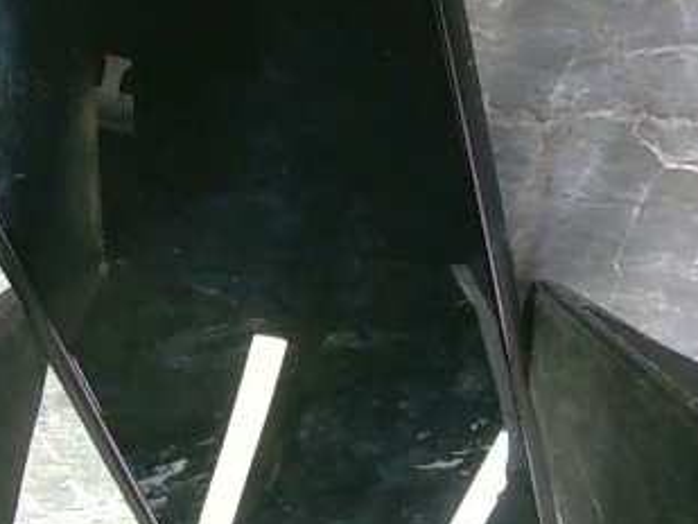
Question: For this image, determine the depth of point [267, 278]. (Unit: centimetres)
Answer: 13.8

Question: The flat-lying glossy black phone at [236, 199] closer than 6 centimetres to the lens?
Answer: No

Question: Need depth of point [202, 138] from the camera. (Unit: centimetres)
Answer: 12.3

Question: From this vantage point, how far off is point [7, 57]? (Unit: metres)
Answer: 0.115

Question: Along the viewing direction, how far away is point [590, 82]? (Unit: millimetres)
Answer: 133

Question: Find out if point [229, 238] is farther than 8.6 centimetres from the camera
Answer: Yes

